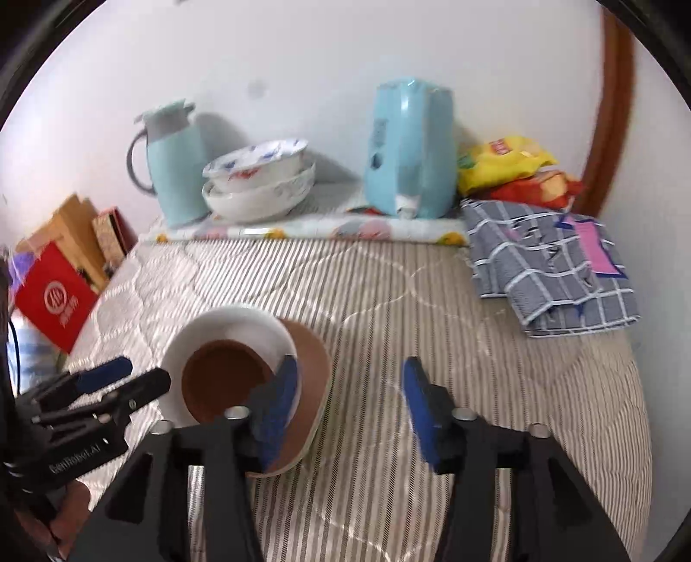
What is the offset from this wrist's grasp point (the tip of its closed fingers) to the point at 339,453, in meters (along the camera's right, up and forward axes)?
(-0.011, -0.098, 0.067)

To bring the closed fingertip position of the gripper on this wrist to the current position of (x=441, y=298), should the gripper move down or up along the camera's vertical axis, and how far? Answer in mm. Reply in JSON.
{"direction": "up", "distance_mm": 32}

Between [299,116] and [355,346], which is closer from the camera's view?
[355,346]

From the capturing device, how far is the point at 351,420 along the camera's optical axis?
0.216 m

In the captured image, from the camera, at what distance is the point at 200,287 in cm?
33.4

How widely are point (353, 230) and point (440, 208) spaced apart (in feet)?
0.449

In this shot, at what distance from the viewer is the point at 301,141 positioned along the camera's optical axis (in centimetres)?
40.6

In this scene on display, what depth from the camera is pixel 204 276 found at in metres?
0.348

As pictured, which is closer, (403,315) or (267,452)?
(267,452)

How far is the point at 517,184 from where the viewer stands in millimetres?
333

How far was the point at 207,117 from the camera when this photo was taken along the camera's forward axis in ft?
1.300

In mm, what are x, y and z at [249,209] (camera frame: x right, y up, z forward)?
(-146, 123, 348)

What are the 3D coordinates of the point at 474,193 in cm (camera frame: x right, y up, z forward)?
(20.6, 16.9, 38.5)

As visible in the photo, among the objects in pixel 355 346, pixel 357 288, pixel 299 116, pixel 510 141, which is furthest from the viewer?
pixel 299 116

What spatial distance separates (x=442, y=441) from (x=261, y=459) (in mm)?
55

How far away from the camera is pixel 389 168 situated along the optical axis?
0.330 metres

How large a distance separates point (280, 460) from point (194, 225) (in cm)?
41.8

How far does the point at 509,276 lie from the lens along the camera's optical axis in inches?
9.55

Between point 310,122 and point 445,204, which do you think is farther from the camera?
point 310,122

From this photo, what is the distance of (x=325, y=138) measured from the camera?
43.8 centimetres

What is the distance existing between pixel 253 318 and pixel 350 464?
146 millimetres

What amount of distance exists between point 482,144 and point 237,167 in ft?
1.532

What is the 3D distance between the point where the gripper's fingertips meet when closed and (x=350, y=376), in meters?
0.122

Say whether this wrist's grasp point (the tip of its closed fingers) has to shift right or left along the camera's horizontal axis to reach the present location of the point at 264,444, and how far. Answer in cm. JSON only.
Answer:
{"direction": "left", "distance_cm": 2.7}

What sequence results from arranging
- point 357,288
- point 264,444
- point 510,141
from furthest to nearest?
point 510,141 → point 357,288 → point 264,444

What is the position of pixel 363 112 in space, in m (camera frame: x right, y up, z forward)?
(0.023, 0.325, 0.395)

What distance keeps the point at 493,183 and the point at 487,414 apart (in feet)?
1.124
